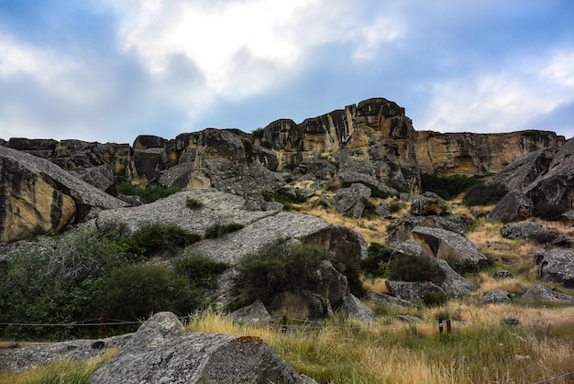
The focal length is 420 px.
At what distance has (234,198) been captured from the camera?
723 inches

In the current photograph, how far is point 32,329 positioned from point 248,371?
7.69 meters

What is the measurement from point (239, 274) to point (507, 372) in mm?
7649

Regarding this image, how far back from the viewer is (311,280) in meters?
10.6

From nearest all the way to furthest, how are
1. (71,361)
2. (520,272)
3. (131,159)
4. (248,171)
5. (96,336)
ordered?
(71,361) → (96,336) → (520,272) → (248,171) → (131,159)

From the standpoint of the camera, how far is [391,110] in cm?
4781

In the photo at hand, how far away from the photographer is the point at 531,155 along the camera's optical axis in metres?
42.2

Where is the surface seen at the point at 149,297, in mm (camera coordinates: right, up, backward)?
(-3112, -2394, -9430)

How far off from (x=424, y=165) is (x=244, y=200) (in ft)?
154

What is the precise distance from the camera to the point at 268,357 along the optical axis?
362cm

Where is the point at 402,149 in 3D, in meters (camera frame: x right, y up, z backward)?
(13.62, 4.99, -49.16)

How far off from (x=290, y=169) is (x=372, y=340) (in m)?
46.9

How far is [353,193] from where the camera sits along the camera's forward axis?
34031 mm

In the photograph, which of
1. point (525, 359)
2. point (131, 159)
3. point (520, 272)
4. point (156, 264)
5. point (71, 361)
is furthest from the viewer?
point (131, 159)

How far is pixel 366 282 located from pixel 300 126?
145 feet

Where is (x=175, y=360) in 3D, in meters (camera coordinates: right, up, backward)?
(-0.97, -1.47, -3.61)

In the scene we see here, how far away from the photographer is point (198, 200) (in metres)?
17.6

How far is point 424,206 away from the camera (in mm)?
32438

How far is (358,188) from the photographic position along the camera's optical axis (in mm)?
34594

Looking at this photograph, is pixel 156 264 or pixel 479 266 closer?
pixel 156 264

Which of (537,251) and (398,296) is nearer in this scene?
(398,296)

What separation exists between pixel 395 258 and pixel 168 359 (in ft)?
47.8

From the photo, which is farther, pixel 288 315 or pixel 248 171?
pixel 248 171
